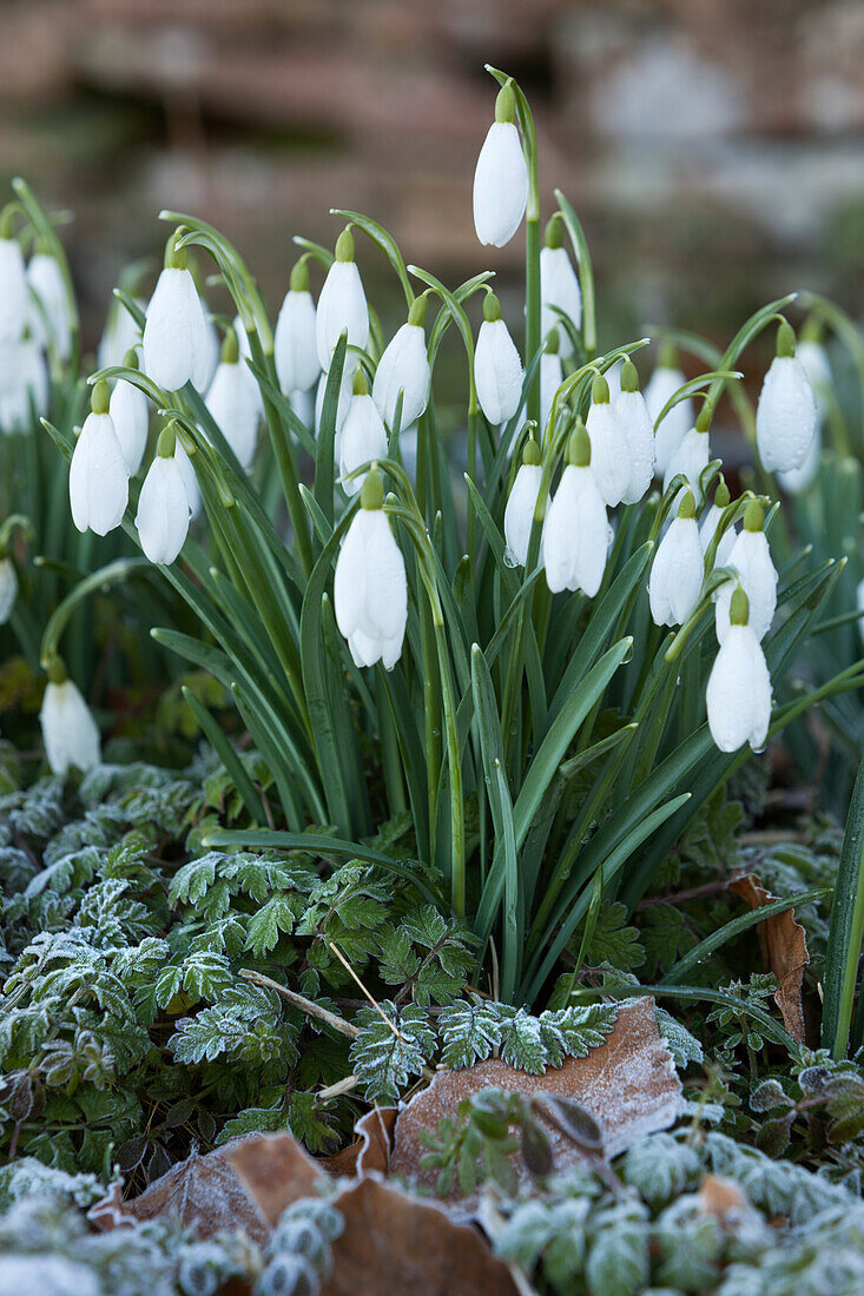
The straight-line distance between the dry brown leaf at (592, 1080) and the white flower bell at (370, 582) is 0.080 m.
Along its longest axis, the white flower bell at (370, 582) measures 0.026 m.
A grasp on the white flower bell at (370, 582) requires a jaw opening of about 0.010 m.
